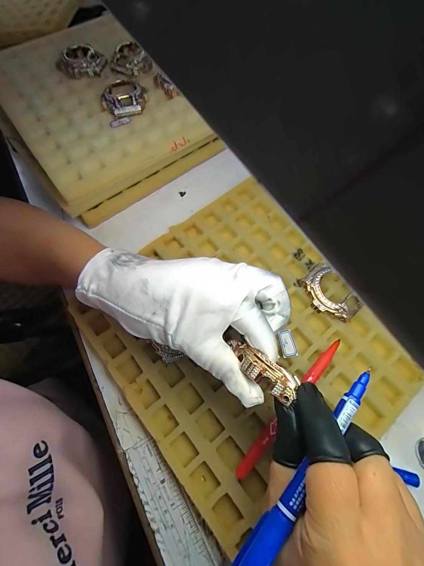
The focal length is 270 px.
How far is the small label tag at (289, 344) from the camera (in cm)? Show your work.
Edges: (284, 330), (291, 357)
Actual span ~ 2.6 cm
Span in pixels = sqrt((291 - 284)**2 + (357 - 330)**2) = 28 px
Depth = focal length * actual span / span in pixels = 270 * 2.6 / 28 = 25.1 cm
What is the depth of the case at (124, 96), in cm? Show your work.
Edges: (100, 98), (148, 98)
Actual span ~ 5.3 cm
Span in pixels = 148 - 100 = 48 px
Depth = focal length * actual span / span in pixels = 270 * 5.3 / 48 = 29.8 cm
